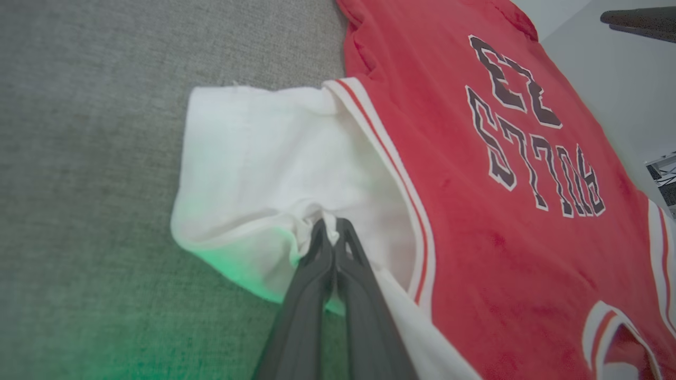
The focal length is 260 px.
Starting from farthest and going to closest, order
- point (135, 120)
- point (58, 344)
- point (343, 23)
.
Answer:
point (343, 23) → point (135, 120) → point (58, 344)

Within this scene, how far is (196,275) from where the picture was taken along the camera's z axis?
82mm

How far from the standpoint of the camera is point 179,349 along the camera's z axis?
0.074 meters

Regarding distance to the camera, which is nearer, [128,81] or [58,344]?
[58,344]

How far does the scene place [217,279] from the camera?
84mm

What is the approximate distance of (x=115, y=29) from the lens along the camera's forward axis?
10.0 centimetres

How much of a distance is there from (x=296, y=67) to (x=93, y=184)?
9.3 centimetres

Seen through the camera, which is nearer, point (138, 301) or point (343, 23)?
point (138, 301)

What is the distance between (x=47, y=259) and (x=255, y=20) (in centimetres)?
12.5

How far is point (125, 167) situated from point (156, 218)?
2.1cm

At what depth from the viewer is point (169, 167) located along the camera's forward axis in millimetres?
90

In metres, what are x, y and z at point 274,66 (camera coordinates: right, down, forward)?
(-0.029, -0.054, 0.120)

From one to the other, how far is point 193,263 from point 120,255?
0.069ft

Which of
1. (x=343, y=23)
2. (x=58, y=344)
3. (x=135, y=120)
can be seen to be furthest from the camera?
(x=343, y=23)

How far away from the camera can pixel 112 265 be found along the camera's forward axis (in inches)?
2.99

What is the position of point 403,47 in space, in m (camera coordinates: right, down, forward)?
(0.042, -0.084, 0.159)

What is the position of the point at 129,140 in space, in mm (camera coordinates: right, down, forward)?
(-72, -15, 88)

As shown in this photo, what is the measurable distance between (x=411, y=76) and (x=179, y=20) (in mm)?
123

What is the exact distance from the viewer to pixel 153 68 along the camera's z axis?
0.329 ft

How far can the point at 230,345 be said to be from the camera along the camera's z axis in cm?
7.9

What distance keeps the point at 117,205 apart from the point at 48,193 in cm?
1.9

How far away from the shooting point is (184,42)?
0.358 feet
